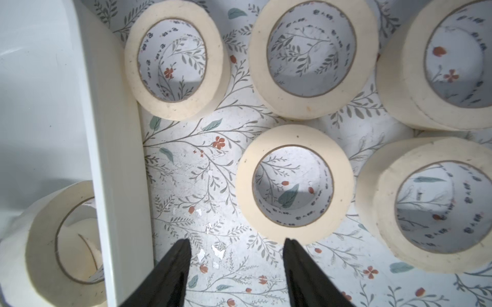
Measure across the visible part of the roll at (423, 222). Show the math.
Physical size ≈ 11.6 cm
Endpoints: (423, 138), (423, 269)
Apparent size = 269 − 138 = 131 px
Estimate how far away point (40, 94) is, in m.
0.260
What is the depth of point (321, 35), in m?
0.193
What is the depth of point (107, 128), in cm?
15.9
